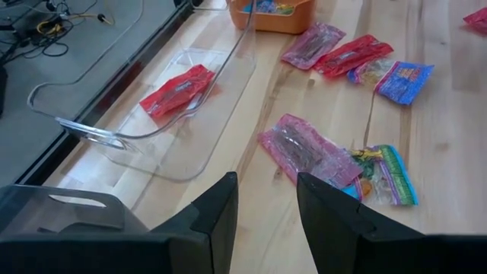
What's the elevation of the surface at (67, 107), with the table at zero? 0.7 inches
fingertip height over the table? 5.8 inches
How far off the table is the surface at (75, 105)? 0.6 inches
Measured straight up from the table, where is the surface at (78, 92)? 0.6 inches
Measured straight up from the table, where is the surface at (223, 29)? 0.0 inches
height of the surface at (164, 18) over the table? 0.6 inches
